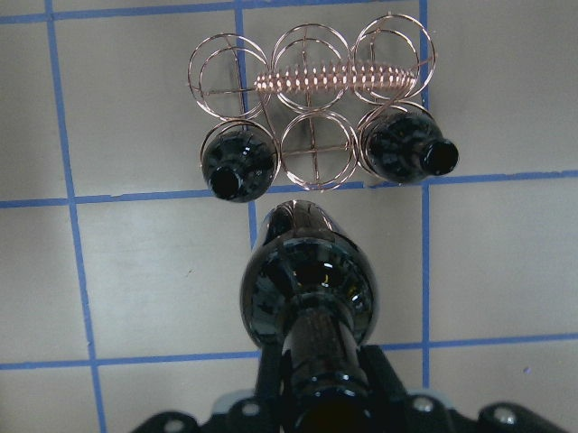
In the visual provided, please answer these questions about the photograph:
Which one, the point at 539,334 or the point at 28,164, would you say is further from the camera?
the point at 539,334

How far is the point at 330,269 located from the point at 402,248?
40.9 centimetres

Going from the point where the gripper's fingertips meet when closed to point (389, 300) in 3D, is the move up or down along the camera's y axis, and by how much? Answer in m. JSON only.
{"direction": "down", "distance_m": 0.064}

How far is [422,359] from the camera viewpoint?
60.6 centimetres

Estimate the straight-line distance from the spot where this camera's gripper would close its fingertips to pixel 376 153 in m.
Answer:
0.287

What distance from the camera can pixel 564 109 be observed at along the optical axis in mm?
552

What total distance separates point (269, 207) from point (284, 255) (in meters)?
0.371

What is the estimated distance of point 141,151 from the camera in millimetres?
558

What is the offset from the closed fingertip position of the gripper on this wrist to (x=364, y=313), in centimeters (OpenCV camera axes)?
(2.3, -1.2, 4.0)

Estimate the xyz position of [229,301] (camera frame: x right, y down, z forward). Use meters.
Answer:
(-0.092, 0.125, 0.592)

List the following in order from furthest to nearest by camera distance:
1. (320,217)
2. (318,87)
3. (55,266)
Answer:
(55,266) → (320,217) → (318,87)

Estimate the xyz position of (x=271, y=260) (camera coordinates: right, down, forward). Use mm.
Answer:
(-11, 23, 203)

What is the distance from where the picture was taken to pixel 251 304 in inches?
8.03

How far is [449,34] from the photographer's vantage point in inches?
21.11

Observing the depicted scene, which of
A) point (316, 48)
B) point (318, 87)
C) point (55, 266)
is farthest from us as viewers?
point (55, 266)

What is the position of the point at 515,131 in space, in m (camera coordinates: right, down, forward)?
(0.295, -0.110, 0.556)

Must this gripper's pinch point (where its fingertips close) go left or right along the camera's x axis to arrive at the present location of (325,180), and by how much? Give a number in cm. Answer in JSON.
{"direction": "right", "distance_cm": 3.1}

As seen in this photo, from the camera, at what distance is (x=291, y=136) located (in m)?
0.554

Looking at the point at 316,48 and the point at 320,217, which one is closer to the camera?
the point at 320,217

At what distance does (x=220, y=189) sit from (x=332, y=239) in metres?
0.131

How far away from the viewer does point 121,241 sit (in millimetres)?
577

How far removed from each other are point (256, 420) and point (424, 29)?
545 millimetres

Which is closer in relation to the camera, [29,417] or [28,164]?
[28,164]

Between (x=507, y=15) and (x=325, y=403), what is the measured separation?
0.582 meters

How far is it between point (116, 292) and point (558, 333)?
63.7 cm

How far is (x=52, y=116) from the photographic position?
0.551m

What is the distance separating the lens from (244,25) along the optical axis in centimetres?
53.4
